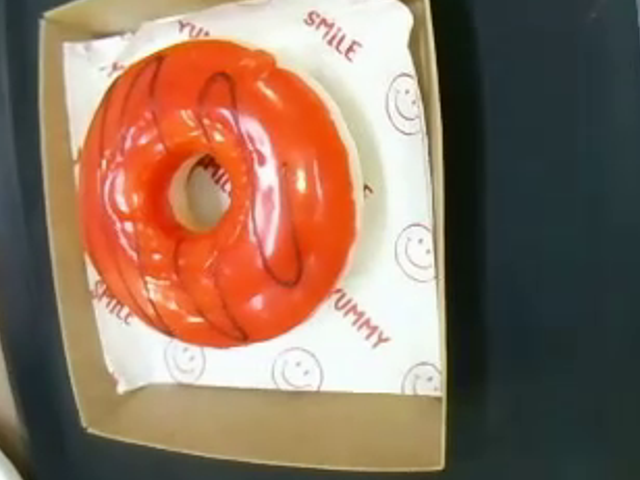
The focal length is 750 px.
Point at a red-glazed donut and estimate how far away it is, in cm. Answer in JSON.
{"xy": [242, 281], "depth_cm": 21.3}
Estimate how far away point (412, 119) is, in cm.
21.4
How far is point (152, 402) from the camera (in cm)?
25.6
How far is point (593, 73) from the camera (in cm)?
20.9
